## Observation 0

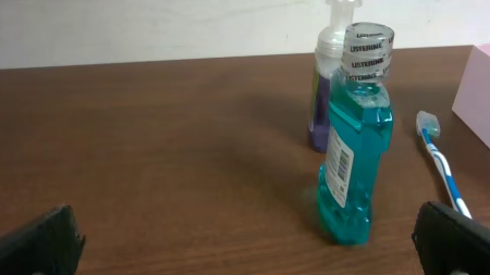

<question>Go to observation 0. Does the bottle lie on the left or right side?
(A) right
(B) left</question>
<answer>A</answer>
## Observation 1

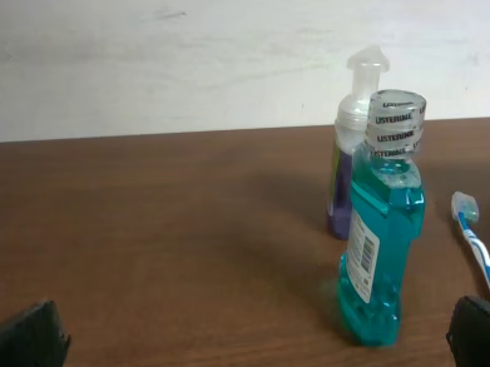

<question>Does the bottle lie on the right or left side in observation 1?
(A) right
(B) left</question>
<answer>A</answer>
